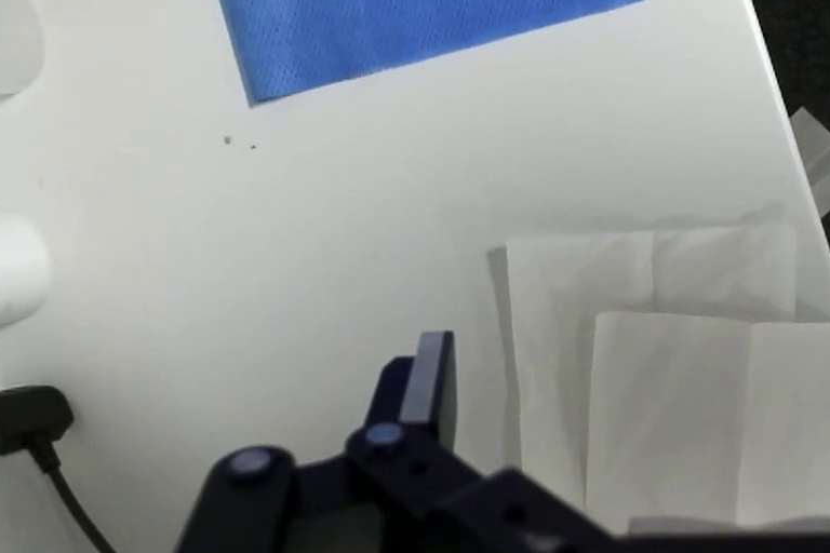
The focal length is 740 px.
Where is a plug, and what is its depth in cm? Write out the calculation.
Pixel: (29, 417)
Edges: (17, 451), (38, 385)
Size in pixels = √((38 − 17)² + (451 − 385)²) = 69 px
Real size ≈ 4.5 cm
Distance = focal length × real size ÷ size in pixels = 740 × 4.5 ÷ 69 = 48.3 cm
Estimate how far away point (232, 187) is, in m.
0.466
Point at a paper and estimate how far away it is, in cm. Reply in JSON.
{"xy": [715, 271], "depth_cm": 39.9}
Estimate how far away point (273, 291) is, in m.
0.473
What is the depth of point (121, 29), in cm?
46.4
